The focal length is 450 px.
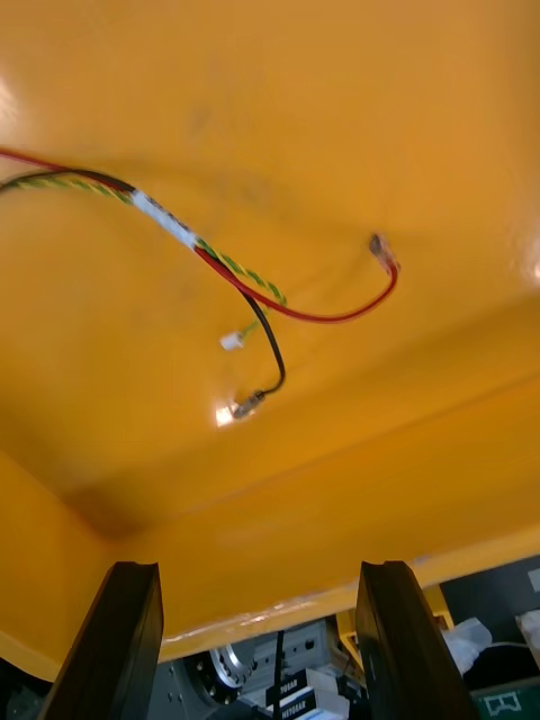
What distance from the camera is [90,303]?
0.175 meters

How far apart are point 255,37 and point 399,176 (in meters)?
0.063

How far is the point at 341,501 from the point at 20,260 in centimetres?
16.7

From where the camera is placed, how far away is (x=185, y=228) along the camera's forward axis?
15.8 cm

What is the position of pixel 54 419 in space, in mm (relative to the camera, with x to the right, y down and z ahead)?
(-96, 28, 206)

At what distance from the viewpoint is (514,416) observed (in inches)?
7.51

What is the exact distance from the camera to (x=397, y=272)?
0.559 feet

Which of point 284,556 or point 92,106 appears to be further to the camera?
point 284,556

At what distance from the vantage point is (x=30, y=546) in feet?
0.706

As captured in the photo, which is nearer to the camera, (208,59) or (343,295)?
(208,59)

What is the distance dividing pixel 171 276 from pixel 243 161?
0.162 feet

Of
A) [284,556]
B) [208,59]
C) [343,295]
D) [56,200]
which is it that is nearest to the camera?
[208,59]

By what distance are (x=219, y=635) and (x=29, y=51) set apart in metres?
0.224

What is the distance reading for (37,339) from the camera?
18.3 cm

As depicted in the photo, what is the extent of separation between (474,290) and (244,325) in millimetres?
92

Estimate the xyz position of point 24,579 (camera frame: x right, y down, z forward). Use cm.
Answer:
(-11.0, 10.3, 20.5)

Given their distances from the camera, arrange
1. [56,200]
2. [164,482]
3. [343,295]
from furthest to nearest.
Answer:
[164,482] → [343,295] → [56,200]

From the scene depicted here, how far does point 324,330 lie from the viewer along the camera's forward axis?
0.601 ft

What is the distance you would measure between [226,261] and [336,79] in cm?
6.9

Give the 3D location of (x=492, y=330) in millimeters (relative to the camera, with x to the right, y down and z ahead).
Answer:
(97, -12, 185)

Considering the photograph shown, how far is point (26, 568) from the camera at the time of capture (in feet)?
0.685

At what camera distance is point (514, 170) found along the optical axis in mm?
151
